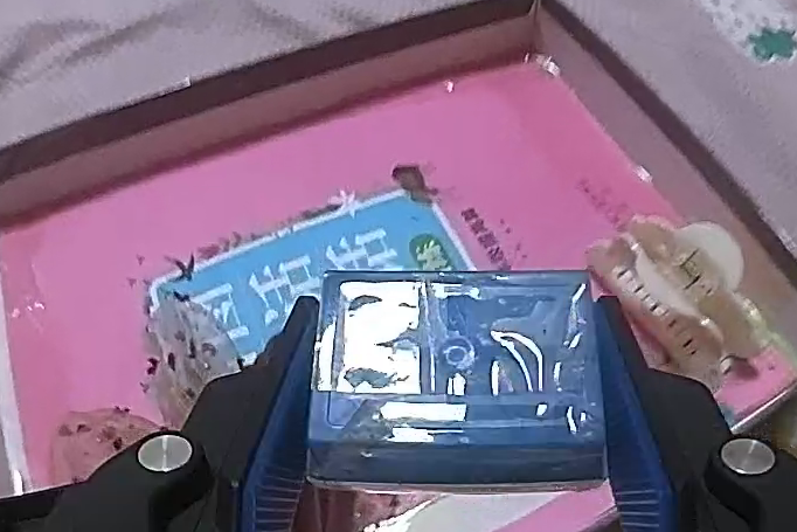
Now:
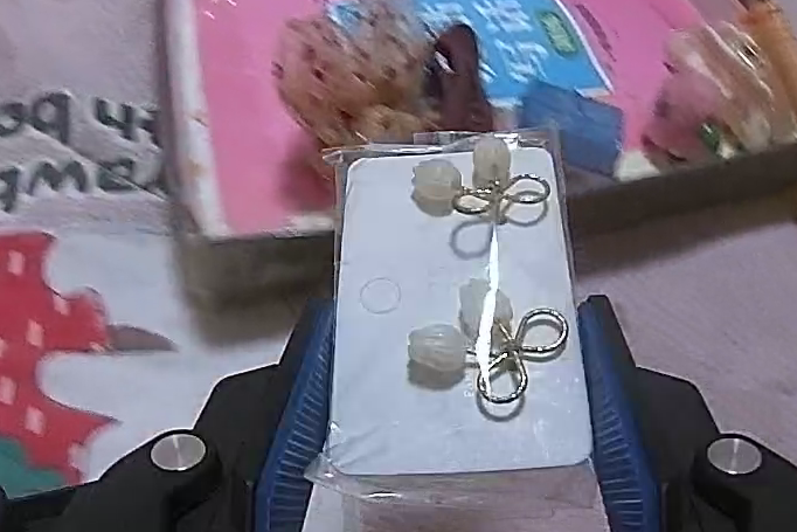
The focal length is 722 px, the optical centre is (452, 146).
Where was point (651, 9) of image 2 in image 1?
[568, 181]
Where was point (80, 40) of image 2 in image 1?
out of view
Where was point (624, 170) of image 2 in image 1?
hidden
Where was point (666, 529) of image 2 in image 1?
on the gripper
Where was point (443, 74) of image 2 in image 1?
hidden
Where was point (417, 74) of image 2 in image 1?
hidden
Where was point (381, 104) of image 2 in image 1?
hidden
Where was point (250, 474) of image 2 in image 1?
on the gripper
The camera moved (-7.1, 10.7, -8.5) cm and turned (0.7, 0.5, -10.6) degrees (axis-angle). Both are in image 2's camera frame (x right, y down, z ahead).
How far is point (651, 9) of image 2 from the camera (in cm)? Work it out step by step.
Same point in image 1: (568, 181)
Lens distortion: small
Corrected for the turn = (568, 181) rotated by (-0.7, -0.5, 10.6) degrees = (552, 210)
Parallax in y = 210 - 9 = 201 px
Pixels from centre = 210 - 146 = 64 px
Depth = (focal length × move down - pixels from centre × move ahead) / parallax = (722 × 10.7 - 64 × (-8.5)) / 201 = (7725.4 - (-544)) / 201 = 8269.4 / 201 = 41.1 cm
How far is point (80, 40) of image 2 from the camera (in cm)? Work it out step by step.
Same point in image 1: out of view, so can't triangulate
Estimated depth ≈ 29.5 cm
